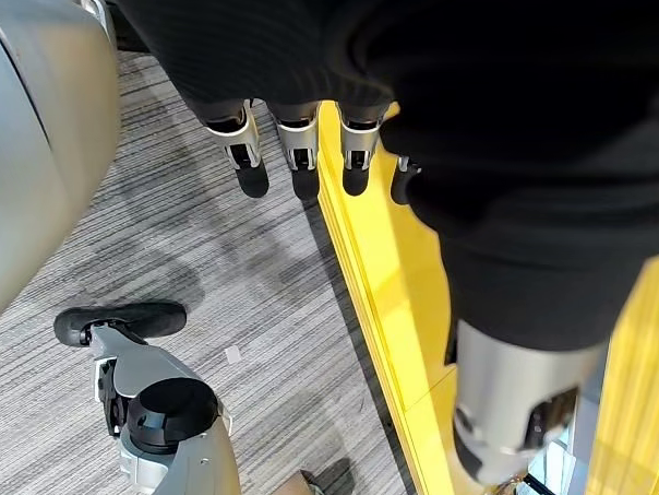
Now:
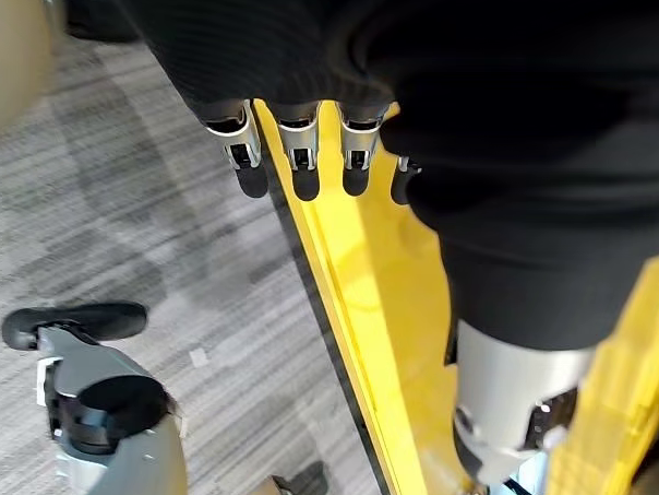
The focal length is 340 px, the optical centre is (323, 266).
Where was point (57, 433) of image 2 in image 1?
[116, 430]
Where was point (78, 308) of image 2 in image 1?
[123, 307]
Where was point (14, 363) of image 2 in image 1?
[66, 358]
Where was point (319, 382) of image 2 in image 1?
[346, 380]
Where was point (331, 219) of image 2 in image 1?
[362, 221]
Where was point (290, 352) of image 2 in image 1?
[319, 350]
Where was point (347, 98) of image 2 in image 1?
on the gripper
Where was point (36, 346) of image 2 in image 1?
[88, 344]
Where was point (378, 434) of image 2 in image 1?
[406, 434]
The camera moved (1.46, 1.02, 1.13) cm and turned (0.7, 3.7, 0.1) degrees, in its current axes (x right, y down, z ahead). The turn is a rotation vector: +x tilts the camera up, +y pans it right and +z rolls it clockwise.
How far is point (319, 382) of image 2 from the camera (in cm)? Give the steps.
Same point in image 1: (346, 380)
Lens distortion: small
With the camera's turn undone = (346, 380) rotated by (-0.7, -3.7, -0.1) degrees = (324, 384)
Parallax in x = 324 - 319 = 5 px, too small to triangulate
Depth ≈ 85.0 cm
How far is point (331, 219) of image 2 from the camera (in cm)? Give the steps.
Same point in image 1: (362, 221)
Lens distortion: small
With the camera's turn undone = (362, 221) rotated by (-0.7, -3.7, -0.1) degrees = (340, 225)
Parallax in x = 340 - 331 = 9 px, too small to triangulate
Depth ≈ 53.0 cm
